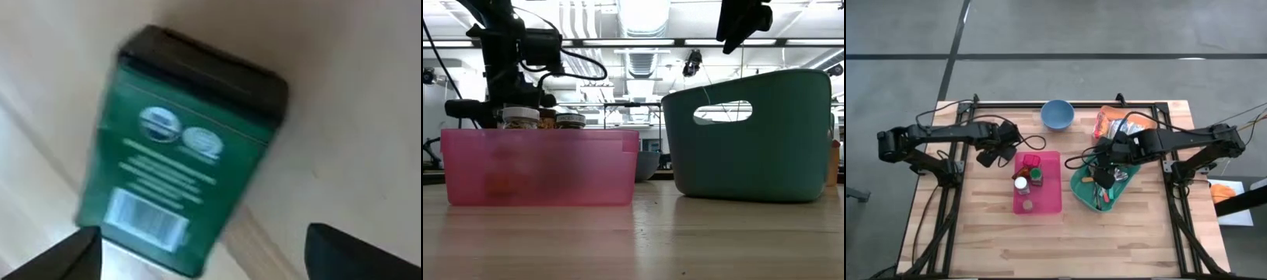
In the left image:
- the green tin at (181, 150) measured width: 2.2 inches
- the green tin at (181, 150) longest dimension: 3.3 inches
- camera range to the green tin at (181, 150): 5.8 inches
